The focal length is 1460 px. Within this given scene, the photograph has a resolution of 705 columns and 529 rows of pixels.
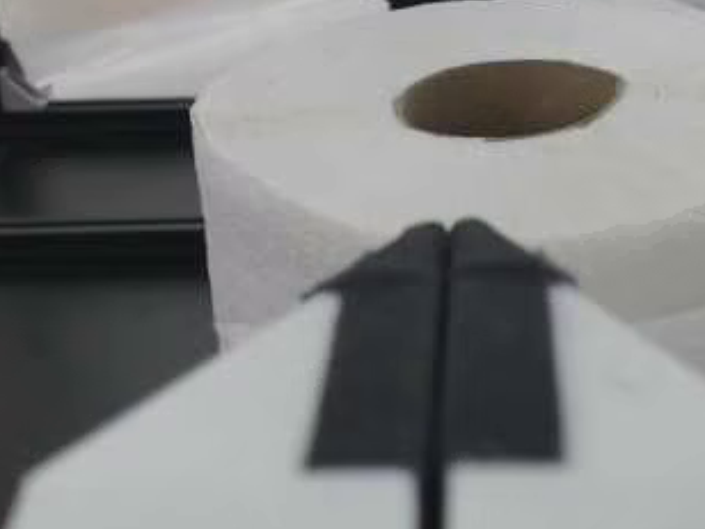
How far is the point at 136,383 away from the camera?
715 mm

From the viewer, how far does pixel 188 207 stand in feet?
2.952

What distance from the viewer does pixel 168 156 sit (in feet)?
3.186

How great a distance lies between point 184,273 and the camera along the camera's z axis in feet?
2.671
